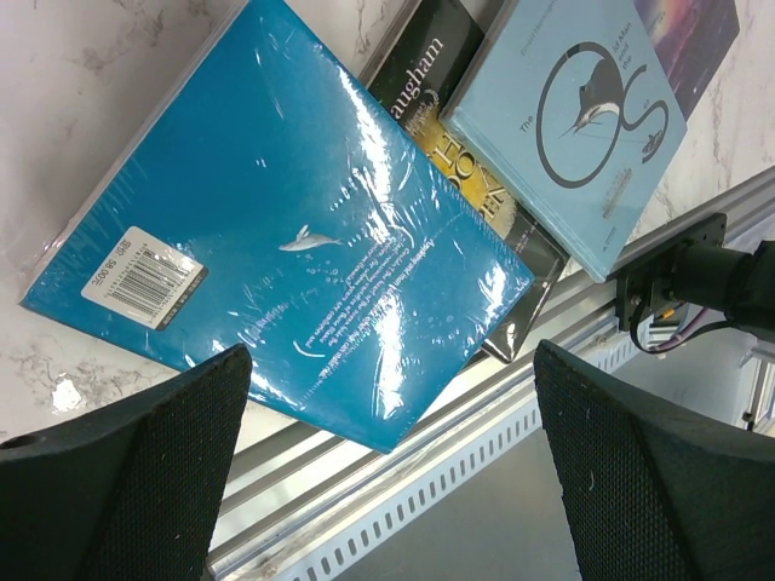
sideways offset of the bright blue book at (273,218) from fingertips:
5.0 cm left
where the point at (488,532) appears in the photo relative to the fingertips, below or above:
below
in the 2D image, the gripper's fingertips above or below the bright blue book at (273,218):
below
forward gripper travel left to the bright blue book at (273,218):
7.4 cm
